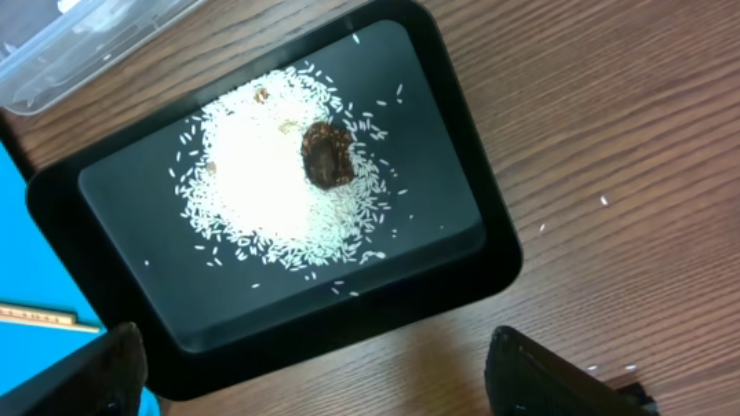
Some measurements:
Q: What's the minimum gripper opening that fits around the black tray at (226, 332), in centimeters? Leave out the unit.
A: 19.7
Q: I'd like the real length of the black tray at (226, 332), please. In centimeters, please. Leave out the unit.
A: 28.0
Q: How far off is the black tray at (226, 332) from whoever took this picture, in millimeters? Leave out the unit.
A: 346
